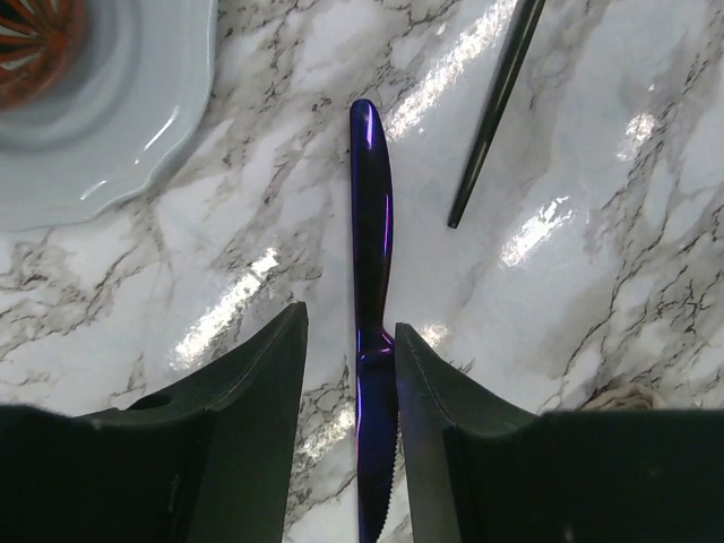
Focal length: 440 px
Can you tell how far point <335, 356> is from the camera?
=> 7.9 inches
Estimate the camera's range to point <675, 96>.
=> 7.2 inches
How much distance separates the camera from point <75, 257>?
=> 7.3 inches
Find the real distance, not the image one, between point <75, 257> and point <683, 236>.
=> 10.5 inches
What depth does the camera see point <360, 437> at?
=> 8.2 inches
